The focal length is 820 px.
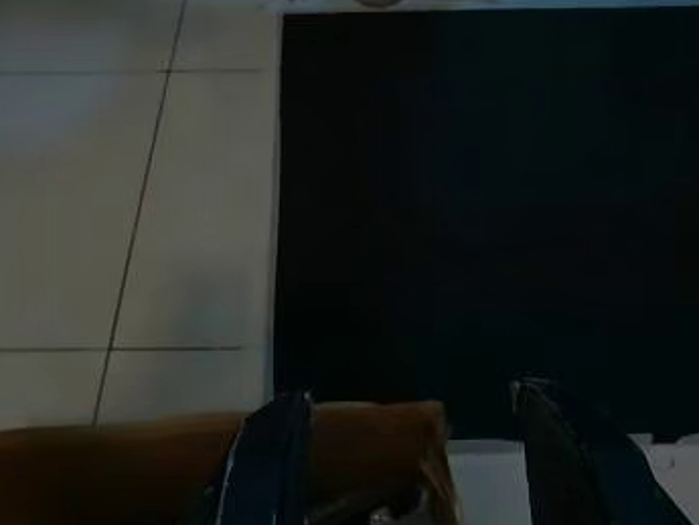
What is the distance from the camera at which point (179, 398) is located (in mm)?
926

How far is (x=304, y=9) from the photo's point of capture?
1.435 meters

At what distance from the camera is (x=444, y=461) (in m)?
0.676

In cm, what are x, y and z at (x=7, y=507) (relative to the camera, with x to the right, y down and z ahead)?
(-31.5, 22.7, 74.7)

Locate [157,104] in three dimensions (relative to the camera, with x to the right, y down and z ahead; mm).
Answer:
(-294, -239, 1271)

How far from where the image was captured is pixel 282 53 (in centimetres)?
134.9

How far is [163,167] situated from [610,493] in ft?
3.755

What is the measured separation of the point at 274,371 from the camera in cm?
94.6

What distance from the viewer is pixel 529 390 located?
0.104m

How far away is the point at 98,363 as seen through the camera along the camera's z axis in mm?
959

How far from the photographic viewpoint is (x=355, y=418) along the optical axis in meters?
0.710

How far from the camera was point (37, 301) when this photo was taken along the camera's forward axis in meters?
1.021

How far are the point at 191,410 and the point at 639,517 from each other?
0.875 meters

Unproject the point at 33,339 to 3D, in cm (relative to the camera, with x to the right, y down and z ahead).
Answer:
(-37.8, 9.4, 98.2)
